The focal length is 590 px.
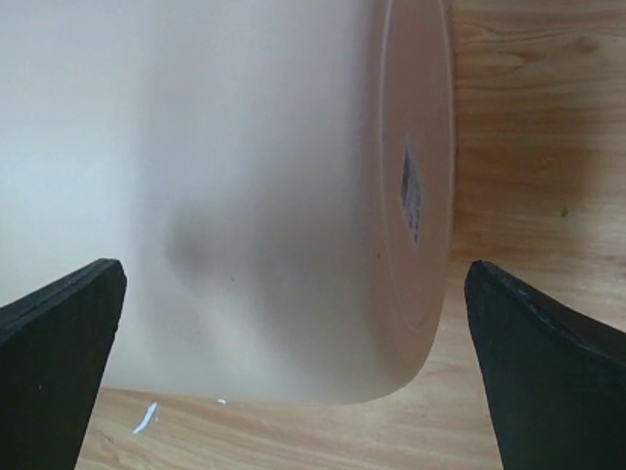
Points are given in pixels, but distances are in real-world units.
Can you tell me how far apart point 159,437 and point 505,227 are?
0.288m

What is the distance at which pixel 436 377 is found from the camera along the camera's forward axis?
34.6 cm

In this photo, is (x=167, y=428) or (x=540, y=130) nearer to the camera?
(x=540, y=130)

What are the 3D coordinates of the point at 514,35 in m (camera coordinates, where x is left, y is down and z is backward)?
(-0.110, -0.109, -0.312)

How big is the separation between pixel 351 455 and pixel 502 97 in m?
0.233

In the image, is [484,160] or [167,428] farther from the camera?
[167,428]

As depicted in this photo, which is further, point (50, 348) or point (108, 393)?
point (108, 393)

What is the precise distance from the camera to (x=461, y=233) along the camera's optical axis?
0.333 m

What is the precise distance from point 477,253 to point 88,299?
245 mm

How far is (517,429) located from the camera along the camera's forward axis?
0.379ft

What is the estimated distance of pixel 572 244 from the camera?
1.014 ft

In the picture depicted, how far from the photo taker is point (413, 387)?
0.352m

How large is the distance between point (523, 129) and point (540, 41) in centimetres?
4.7

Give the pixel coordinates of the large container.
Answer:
[141,97]

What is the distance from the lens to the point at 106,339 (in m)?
0.142

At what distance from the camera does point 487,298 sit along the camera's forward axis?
13.4cm

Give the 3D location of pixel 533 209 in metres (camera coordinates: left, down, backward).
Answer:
(-0.119, -0.014, -0.316)

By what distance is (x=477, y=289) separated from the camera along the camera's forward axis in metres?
0.142
